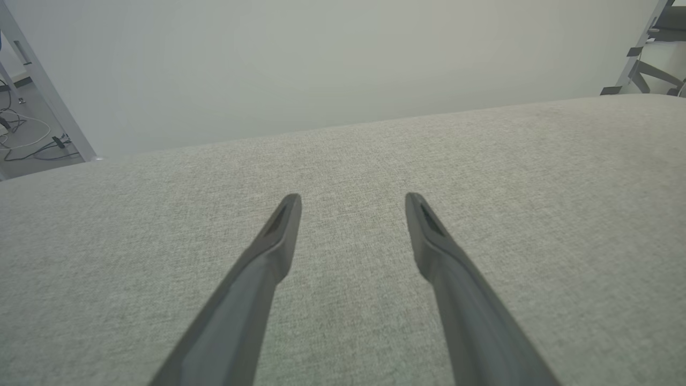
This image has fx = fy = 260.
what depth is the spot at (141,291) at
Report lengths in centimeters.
Maybe 12.9 centimeters.

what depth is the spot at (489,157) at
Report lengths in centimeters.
Maybe 21.8 centimeters.

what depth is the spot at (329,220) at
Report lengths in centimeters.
Maybe 16.4 centimeters.

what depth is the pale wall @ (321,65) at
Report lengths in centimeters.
Maybe 46.4 centimeters.

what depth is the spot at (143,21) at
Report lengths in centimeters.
Maybe 38.1 centimeters.

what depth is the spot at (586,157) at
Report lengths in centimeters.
Maybe 21.5 centimeters.

